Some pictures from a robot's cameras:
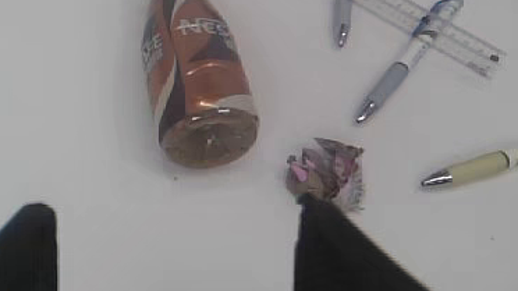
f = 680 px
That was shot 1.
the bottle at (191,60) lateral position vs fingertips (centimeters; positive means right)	1
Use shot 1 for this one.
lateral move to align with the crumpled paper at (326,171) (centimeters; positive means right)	9
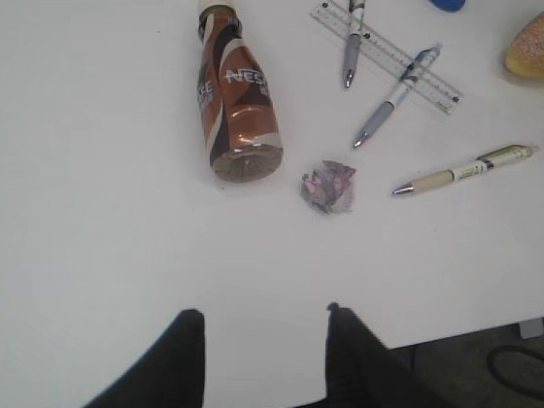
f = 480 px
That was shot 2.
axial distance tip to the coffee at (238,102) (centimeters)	26
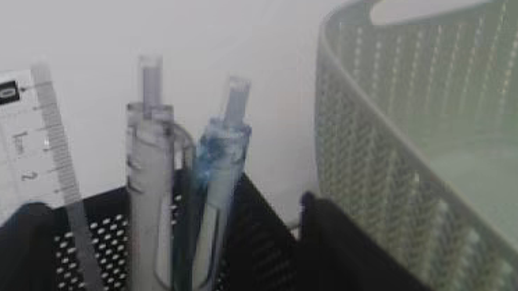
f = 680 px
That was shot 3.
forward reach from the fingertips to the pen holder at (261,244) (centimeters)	4
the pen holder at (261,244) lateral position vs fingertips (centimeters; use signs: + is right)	2
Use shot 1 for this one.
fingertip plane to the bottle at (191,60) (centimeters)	25
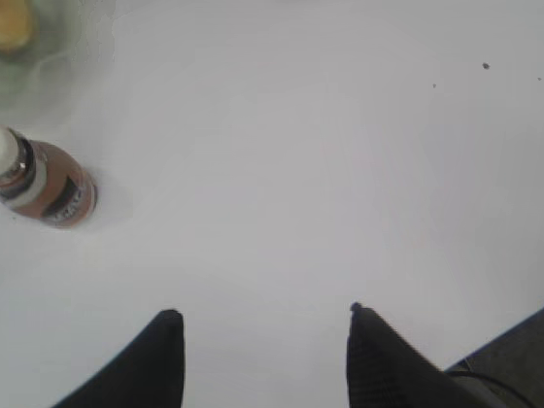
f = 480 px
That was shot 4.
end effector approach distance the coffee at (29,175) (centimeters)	19
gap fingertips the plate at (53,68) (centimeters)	41
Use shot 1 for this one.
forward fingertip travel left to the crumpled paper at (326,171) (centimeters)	23
